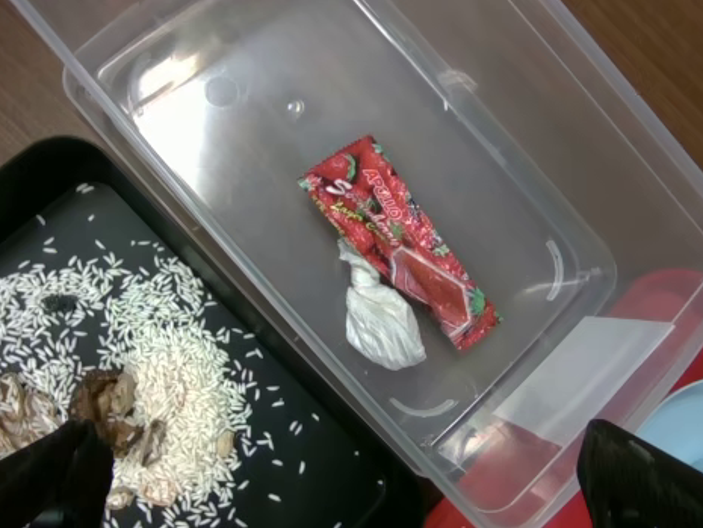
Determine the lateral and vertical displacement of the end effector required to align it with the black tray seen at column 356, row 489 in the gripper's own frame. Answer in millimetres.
right: 6, down: 162

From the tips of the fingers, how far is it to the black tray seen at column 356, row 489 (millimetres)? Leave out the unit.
205

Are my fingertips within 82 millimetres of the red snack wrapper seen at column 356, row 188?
No.

